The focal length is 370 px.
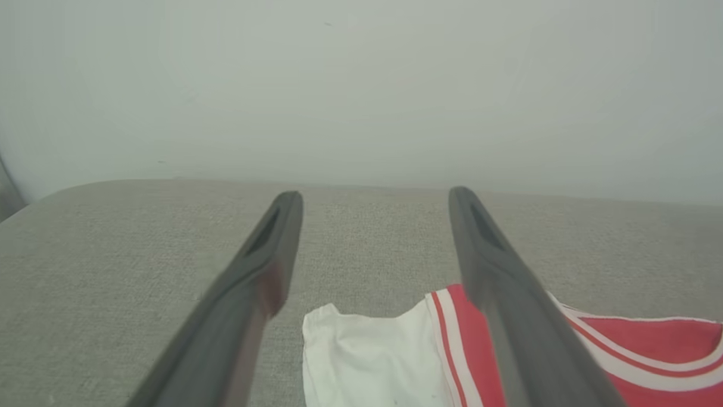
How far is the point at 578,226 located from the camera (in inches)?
14.79

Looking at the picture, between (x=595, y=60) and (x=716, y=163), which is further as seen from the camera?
(x=716, y=163)

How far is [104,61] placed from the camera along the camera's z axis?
1.786ft

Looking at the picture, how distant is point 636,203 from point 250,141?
1.806 feet

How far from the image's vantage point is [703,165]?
1.891 feet

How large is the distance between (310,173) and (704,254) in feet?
1.72

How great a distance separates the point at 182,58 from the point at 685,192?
0.86m

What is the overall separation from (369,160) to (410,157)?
68 millimetres

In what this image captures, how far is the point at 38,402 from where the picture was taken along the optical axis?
0.744 feet

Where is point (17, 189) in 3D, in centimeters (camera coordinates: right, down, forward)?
(-60.6, -2.5, 68.0)

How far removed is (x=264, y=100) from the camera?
0.56m

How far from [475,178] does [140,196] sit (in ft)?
1.55

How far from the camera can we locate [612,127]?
0.55m

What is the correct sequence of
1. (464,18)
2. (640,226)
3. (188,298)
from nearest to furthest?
(188,298), (640,226), (464,18)

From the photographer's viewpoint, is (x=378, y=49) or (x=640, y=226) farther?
(x=378, y=49)

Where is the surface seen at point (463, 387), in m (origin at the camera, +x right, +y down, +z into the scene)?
(0.061, 0.110, 0.224)

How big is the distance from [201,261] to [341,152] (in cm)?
31.8

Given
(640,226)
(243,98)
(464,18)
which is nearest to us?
(640,226)

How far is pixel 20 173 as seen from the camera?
0.66 metres

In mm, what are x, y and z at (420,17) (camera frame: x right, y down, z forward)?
(79, -254, 481)

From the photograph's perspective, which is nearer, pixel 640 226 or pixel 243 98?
pixel 640 226

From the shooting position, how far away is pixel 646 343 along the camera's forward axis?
0.748 feet

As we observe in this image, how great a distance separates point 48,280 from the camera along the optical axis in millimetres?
311
